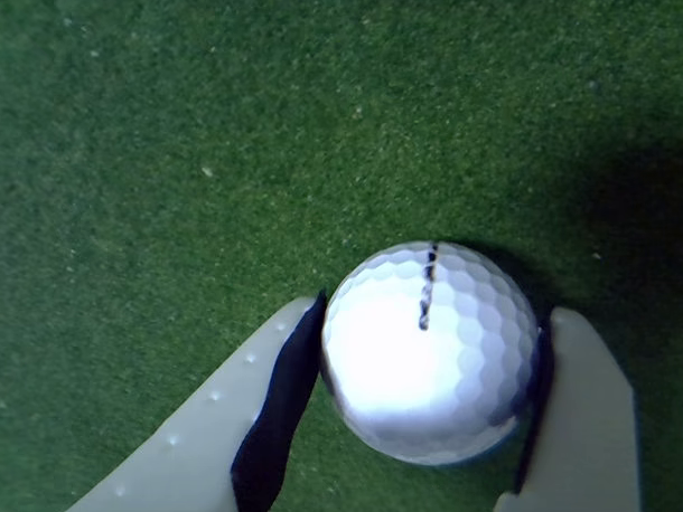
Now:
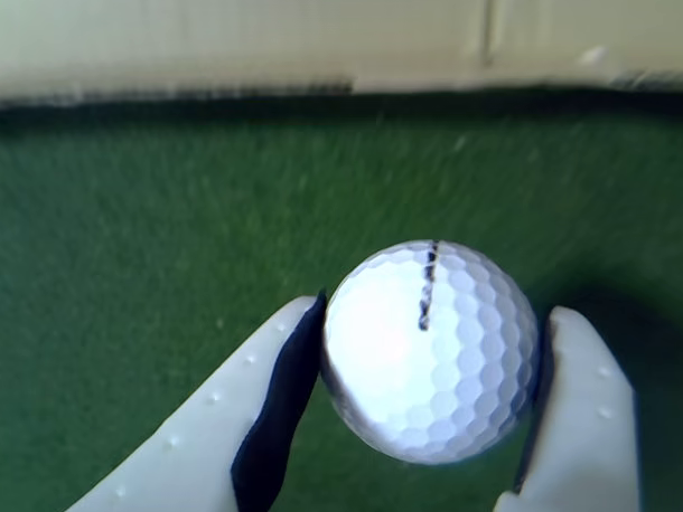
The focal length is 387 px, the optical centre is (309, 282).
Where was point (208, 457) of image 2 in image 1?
on the gripper
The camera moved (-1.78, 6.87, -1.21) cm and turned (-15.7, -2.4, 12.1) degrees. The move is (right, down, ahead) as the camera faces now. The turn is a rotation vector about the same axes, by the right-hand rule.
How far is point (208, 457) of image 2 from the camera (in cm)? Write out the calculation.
Same point in image 1: it moves with the camera, so can't triangulate
Depth ≈ 6.5 cm
